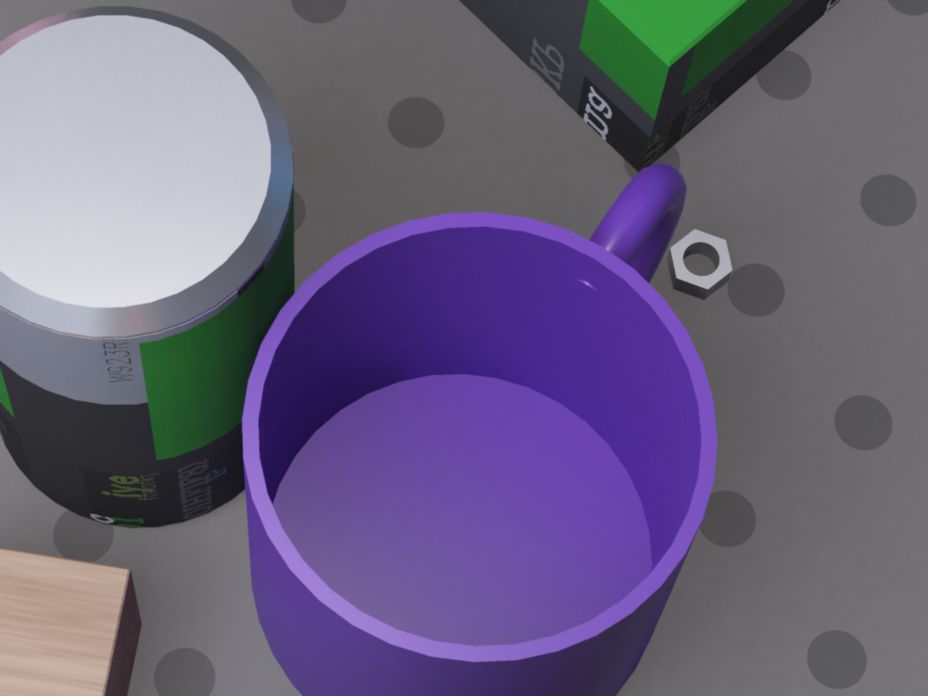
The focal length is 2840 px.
Give me the difference in range between the nut located at column 707, row 249 and point column 619, row 612, the first being farther. I need it in inches. No need to be exact. -> 5 inches behind.
What's the z-distance of point column 663, row 392 from the camera (inches)? No need to be exact. -> 22 inches, roughly.
Find the distance between the mug located at column 478, row 456 and the camera. I need it in inches. No need to be exact. -> Approximately 24 inches.
From where the camera sits, does the can located at column 136, row 259 lie nearer than point column 18, row 21? Answer yes or no. -> yes
Depth reading at point column 402, row 278 (inches)? No need to be exact. -> Roughly 22 inches.
Are the camera and point column 686, row 175 separated by more than 50 inches? Answer yes or no. -> no
What is the depth value of point column 127, row 683 (inches)? No need to be exact. -> 23 inches from the camera.
